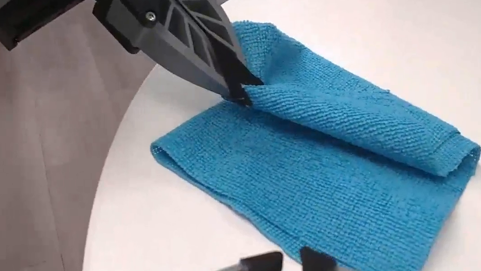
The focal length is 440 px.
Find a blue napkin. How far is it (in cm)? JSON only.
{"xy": [338, 167], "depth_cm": 23.3}
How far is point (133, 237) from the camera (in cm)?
19.6
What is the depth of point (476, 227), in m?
0.215
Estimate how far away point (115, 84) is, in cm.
168.0
